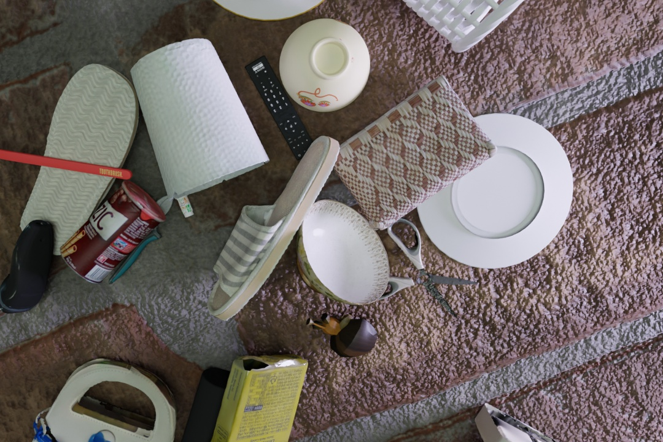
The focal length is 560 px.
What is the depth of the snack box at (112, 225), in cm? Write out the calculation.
Edge pixels: (148, 194), (73, 270)
Real size across the view: about 13.7 cm
Size in the image = sqrt((148 - 73)^2 + (270 - 194)^2) = 107 px
Depth = focal length * real size / size in the image = 560 * 13.7 / 107 = 71.7 cm
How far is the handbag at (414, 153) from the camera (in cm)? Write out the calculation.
Edge pixels: (351, 194), (469, 111)
Real size across the view: about 18.6 cm
Size in the image = sqrt((469 - 351)^2 + (194 - 111)^2) = 144 px
Depth = focal length * real size / size in the image = 560 * 18.6 / 144 = 72.3 cm
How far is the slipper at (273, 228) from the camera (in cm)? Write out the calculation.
Edge pixels: (320, 136), (213, 316)
Real size across the view: about 26.6 cm
Size in the image = sqrt((320 - 213)^2 + (316 - 136)^2) = 209 px
Depth = focal length * real size / size in the image = 560 * 26.6 / 209 = 71.3 cm
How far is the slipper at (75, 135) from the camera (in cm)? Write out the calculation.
Edge pixels: (121, 75), (54, 254)
Real size across the view: about 25.0 cm
Size in the image = sqrt((121 - 54)^2 + (254 - 75)^2) = 191 px
Depth = focal length * real size / size in the image = 560 * 25.0 / 191 = 73.3 cm
